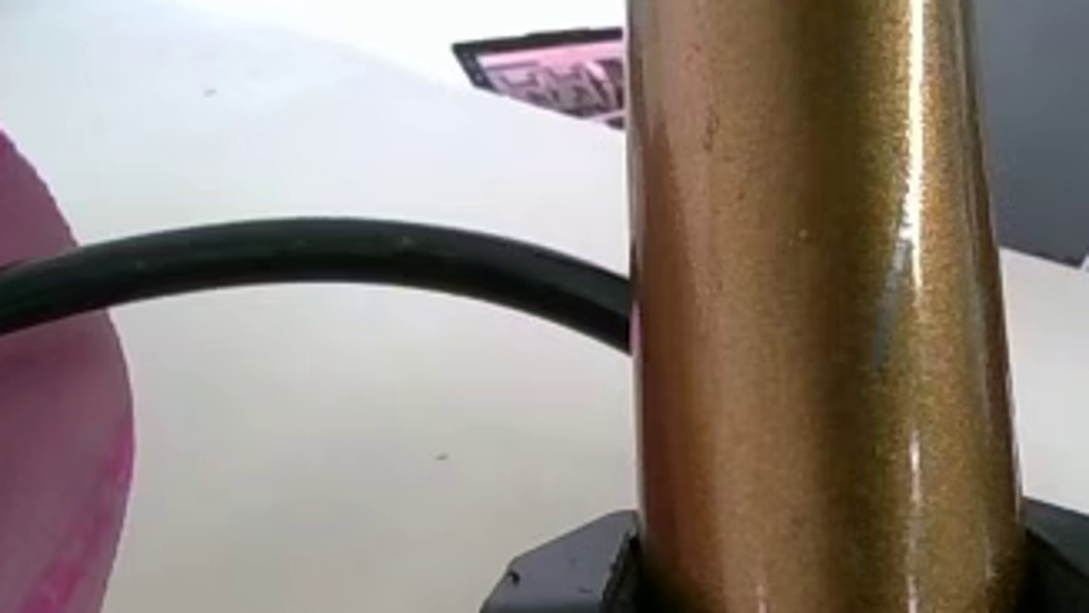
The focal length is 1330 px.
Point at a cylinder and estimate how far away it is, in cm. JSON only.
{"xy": [824, 431], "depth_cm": 7.8}
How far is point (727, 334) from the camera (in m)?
0.082
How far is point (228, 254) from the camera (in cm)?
12.1
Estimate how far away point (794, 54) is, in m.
0.083
